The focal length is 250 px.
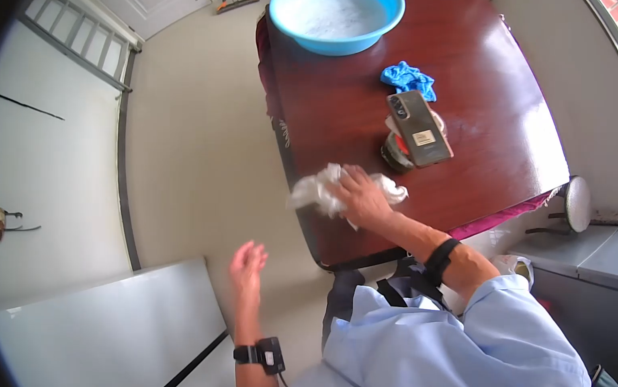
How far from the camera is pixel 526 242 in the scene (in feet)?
3.225

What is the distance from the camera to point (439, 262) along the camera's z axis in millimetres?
357

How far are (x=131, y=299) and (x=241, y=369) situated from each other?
88.7 centimetres

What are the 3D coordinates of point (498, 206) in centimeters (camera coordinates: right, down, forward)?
(49.5, 3.3, 51.0)

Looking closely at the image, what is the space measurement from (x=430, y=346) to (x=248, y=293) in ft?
1.099

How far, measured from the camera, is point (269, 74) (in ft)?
2.103

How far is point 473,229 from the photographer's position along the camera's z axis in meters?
0.533

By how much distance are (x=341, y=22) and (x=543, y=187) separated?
0.774 m

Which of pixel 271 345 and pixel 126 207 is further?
pixel 126 207

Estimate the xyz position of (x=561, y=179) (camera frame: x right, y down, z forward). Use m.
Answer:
(0.797, -0.053, 0.470)

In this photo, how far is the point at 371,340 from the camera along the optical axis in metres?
0.296

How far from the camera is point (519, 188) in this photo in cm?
49.6

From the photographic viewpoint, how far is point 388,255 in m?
0.585

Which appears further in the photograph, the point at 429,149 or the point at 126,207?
the point at 126,207

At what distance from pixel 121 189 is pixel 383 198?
1.844m

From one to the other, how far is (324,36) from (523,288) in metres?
0.684

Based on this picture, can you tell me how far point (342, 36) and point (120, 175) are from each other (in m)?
1.803

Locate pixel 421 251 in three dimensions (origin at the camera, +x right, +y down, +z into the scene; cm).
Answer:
(19.7, 10.3, 39.3)

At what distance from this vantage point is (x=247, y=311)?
0.424 metres

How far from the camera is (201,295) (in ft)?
3.902
